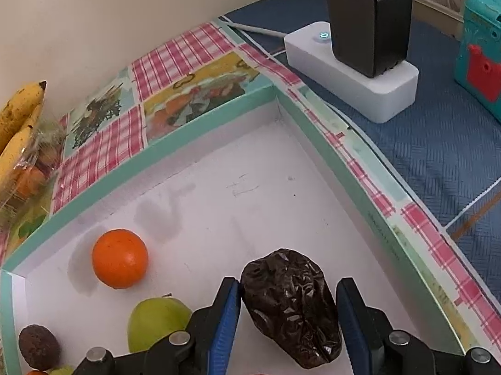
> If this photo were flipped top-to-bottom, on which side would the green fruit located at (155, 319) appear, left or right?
Left
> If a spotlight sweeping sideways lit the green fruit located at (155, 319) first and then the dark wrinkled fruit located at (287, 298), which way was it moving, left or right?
Right
